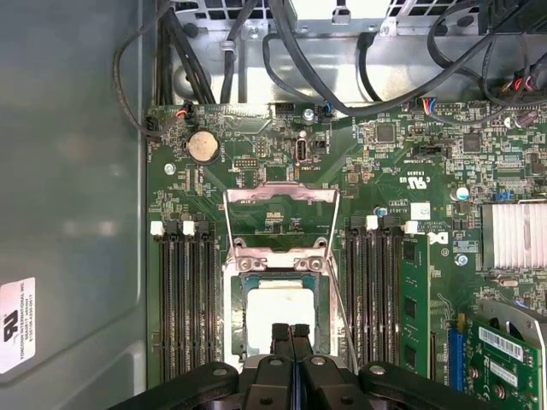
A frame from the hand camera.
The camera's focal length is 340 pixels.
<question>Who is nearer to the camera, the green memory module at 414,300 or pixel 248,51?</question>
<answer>Looks like the green memory module at 414,300.</answer>
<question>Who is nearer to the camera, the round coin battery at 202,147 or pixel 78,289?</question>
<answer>Looks like pixel 78,289.</answer>
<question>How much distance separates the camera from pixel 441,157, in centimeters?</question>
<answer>Roughly 22.6 cm.</answer>
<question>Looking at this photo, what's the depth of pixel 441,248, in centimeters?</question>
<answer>22.4 cm from the camera.</answer>
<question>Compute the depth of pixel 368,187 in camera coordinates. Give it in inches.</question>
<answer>Pixel 368,187 sits about 8.9 in away.</answer>
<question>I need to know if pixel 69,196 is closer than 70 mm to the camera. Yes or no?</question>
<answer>No</answer>
